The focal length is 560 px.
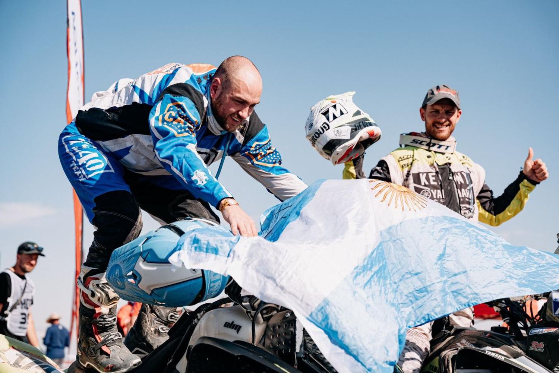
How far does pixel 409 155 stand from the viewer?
361 cm

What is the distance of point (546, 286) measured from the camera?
5.70ft

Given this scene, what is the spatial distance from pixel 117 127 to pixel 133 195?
0.40 metres

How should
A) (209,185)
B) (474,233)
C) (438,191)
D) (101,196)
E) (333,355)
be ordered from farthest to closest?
1. (438,191)
2. (101,196)
3. (209,185)
4. (474,233)
5. (333,355)

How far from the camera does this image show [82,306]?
279 cm

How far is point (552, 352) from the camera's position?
2.24 m

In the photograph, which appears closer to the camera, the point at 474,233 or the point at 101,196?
the point at 474,233

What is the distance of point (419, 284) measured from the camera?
5.53 ft

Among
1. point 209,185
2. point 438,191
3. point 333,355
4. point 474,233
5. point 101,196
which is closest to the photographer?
point 333,355

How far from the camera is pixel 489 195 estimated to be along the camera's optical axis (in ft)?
12.8

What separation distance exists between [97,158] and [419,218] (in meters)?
1.85

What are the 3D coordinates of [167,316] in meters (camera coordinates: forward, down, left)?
(3.09, 0.72, 0.61)

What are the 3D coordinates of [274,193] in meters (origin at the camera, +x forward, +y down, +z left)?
(3.33, 0.04, 0.03)

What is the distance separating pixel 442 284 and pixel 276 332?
540 mm

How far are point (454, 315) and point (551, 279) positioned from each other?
1158mm

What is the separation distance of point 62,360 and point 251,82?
24.1ft

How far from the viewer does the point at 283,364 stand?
5.45ft

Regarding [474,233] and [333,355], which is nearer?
[333,355]

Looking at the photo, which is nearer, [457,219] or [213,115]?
[457,219]

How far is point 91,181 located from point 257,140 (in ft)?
3.33

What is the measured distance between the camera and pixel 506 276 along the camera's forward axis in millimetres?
1734

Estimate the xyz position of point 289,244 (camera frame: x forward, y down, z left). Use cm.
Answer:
(171, 18, -3)

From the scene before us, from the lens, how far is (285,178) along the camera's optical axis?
3330 millimetres
